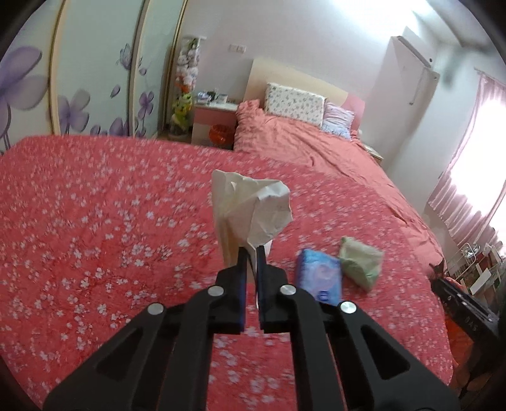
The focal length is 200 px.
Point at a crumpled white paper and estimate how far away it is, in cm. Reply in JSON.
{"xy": [253, 209], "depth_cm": 11.4}
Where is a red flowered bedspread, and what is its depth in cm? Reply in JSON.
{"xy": [95, 221], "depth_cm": 18.7}
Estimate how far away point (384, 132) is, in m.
2.188
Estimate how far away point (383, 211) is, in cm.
40.5
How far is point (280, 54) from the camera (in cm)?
157.0
